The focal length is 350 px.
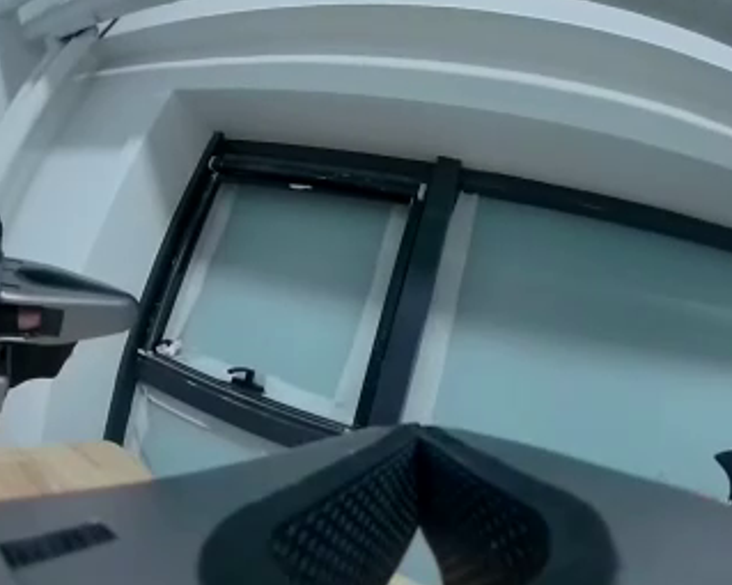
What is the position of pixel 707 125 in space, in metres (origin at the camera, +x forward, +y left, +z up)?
(0.598, -0.920, 0.454)

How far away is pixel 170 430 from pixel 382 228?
39.18 inches

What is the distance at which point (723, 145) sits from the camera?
0.563 meters

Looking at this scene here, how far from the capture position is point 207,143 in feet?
4.097

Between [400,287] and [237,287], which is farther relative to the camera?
[237,287]

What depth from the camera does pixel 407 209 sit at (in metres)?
1.101

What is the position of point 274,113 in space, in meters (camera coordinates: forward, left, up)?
(1.036, 0.310, 0.564)

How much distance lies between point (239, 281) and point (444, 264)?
69.4cm

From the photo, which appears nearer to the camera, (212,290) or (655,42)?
(655,42)

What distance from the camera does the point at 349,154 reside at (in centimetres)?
112.9

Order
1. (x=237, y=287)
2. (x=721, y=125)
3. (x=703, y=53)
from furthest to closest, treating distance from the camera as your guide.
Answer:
(x=237, y=287)
(x=721, y=125)
(x=703, y=53)

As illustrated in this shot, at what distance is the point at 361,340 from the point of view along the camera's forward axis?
1051mm

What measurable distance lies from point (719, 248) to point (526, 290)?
737 millimetres

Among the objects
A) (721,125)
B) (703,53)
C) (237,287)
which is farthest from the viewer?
(237,287)

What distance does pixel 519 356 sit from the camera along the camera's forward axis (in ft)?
3.008

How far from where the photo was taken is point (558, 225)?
38.12 inches

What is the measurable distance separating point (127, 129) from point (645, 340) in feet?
5.932

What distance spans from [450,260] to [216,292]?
809 mm

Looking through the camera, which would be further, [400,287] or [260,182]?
[260,182]

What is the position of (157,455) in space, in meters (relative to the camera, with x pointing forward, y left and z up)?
(1.120, 0.742, -0.569)

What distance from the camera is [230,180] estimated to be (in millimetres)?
1245

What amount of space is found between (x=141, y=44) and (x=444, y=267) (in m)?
1.467

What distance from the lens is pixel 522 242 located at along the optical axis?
0.986m
